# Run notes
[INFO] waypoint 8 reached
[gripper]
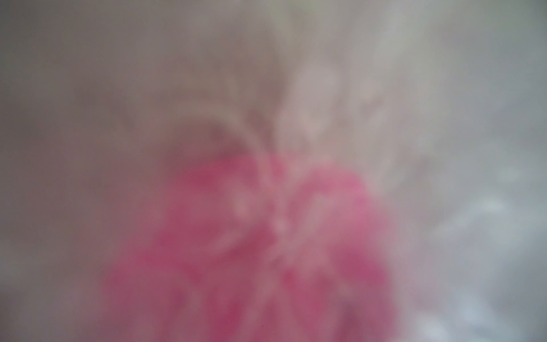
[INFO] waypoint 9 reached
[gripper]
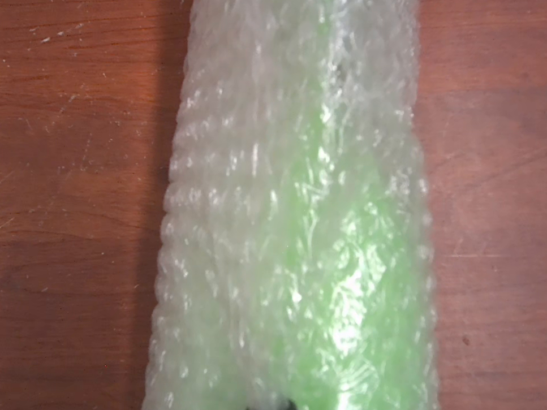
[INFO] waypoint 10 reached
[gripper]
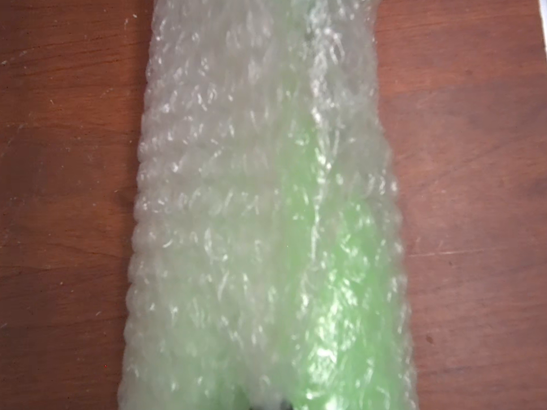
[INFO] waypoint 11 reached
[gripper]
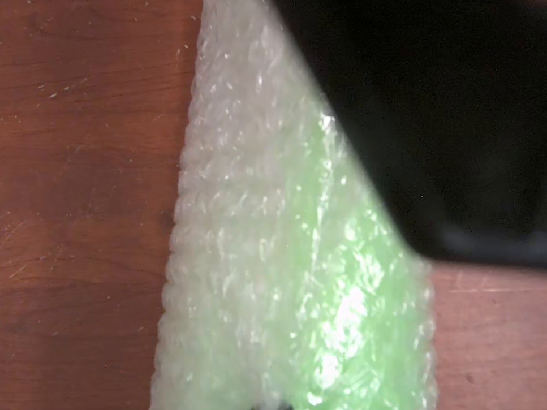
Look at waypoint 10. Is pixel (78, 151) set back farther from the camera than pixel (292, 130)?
Yes
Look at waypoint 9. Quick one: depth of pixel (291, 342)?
Around 89mm.
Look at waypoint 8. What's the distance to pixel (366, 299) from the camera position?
I'd say 167mm.
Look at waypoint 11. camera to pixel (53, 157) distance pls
200mm, roughly.
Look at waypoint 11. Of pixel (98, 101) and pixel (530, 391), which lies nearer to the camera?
Pixel (530, 391) is closest.
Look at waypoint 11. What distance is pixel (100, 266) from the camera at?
The depth is 192mm.
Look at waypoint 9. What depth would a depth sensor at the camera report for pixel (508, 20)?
Around 170mm.
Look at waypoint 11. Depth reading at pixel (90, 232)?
Roughly 194mm.
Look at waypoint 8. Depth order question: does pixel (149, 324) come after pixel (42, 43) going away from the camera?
Yes
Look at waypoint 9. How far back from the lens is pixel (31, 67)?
It's 190mm away.
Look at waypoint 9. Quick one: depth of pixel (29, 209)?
It's about 187mm away.
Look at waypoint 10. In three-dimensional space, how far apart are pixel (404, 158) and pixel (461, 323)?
Roughly 73mm in a straight line.
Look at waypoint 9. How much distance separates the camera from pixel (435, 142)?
It's roughly 170mm from the lens.
